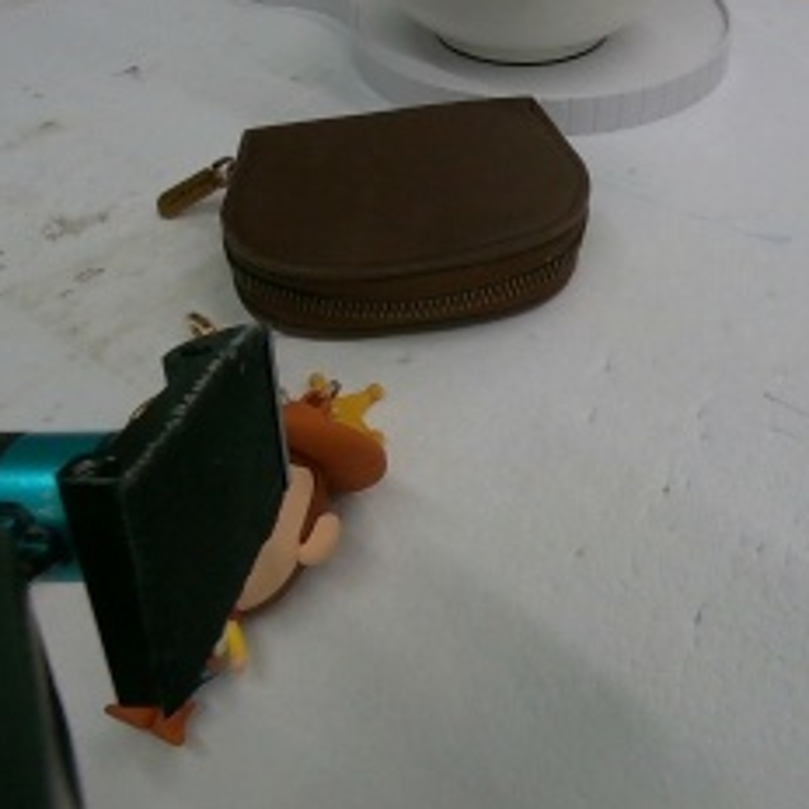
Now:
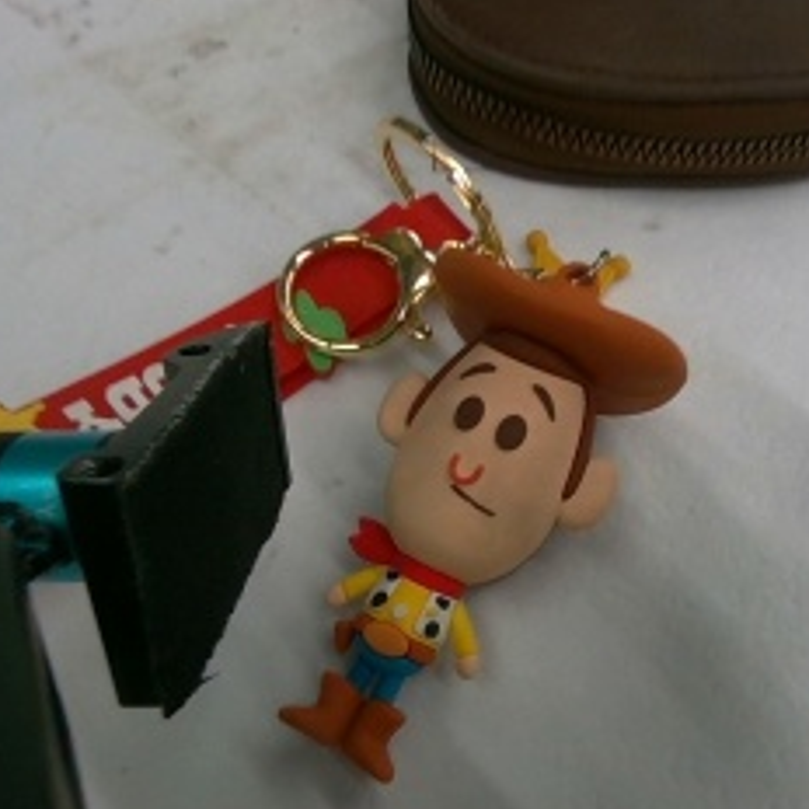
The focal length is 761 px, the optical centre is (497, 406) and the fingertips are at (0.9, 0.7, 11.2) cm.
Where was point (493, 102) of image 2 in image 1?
[279, 292]
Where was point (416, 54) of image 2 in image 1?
[230, 264]
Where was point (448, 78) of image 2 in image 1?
[248, 279]
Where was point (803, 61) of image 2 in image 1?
[482, 237]
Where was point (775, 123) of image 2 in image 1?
[478, 279]
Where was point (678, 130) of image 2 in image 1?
[411, 293]
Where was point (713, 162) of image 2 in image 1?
[442, 310]
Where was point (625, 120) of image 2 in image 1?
[375, 292]
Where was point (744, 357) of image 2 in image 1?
[462, 443]
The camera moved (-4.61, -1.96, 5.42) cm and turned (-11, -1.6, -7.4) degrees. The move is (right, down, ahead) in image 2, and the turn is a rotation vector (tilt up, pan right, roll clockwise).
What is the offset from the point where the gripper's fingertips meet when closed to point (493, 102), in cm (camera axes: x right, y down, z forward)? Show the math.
In image 1: (279, 292)
Lens distortion: small
With the camera's turn undone = (279, 292) rotated by (11, 1.6, 7.4) degrees = (318, 110)
Disparity in x = 318 - 493 = -175 px
Pixels from centre = 318 - 497 = -179 px
Depth = (focal length × move right - pixels from centre × move ahead) / disparity = (761 × (-4.61) - (-179) × 5.42) / (-175) = (-3508.21 - (-970.18)) / (-175) = -2538.03 / (-175) = 14.5 cm
Right of the camera = (x - centre x) × depth / focal length = (493 - 497) × 14.5 / 761 = -0.1 cm
Down from the camera = (y - centre y) × depth / focal length = (102 - 406) × 14.5 / 761 = -5.8 cm
Offset = (right, down, depth) - fingertips = (-0.1, -5.8, 14.5) - (0.9, 0.7, 11.2) = (-1.0, -6.5, 3.3) cm
Between the fingers? no
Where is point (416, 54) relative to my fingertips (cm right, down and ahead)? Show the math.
In image 1: (230, 264)
Lens distortion: small
With the camera's turn undone = (230, 264) rotated by (11, 1.6, 7.4) degrees = (269, 73)
Disparity in x = 269 - 416 = -147 px
Pixels from centre = 269 - 497 = -228 px
Depth = (focal length × move right - pixels from centre × move ahead) / disparity = (761 × (-4.61) - (-228) × 5.42) / (-147) = (-3508.21 - (-1235.76)) / (-147) = -2272.45 / (-147) = 15.5 cm
Right of the camera = (x - centre x) × depth / focal length = (416 - 497) × 15.5 / 761 = -1.6 cm
Down from the camera = (y - centre y) × depth / focal length = (54 - 406) × 15.5 / 761 = -7.2 cm
Offset = (right, down, depth) - fingertips = (-1.6, -7.2, 15.5) - (0.9, 0.7, 11.2) = (-2.5, -7.9, 4.3) cm
Between the fingers? no
